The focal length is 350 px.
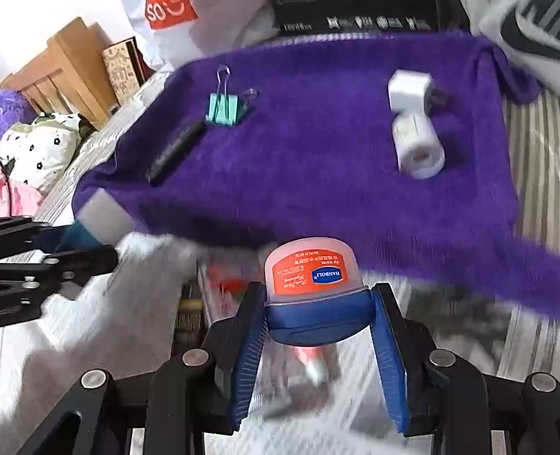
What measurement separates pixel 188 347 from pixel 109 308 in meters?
0.095

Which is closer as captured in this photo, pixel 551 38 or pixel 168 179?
pixel 551 38

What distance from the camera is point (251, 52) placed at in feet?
1.074

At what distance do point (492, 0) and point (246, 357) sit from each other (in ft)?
1.053

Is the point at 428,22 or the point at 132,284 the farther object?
the point at 428,22

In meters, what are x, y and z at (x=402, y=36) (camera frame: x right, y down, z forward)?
(0.103, -0.165, 0.251)

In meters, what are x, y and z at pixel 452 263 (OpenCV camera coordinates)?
(0.080, 0.018, 0.146)

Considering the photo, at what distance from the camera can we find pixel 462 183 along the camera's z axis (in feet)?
0.619

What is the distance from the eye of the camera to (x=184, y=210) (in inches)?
8.49

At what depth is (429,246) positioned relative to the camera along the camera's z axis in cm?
14.4

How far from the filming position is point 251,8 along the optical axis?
37.4 centimetres

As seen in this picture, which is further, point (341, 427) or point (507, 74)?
point (507, 74)

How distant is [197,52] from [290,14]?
134 mm

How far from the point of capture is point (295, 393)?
0.532ft

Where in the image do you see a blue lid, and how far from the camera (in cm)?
(319, 320), 10.6 cm

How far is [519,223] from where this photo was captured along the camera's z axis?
166 mm

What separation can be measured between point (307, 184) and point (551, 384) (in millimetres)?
195

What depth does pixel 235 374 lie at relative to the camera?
0.245 ft
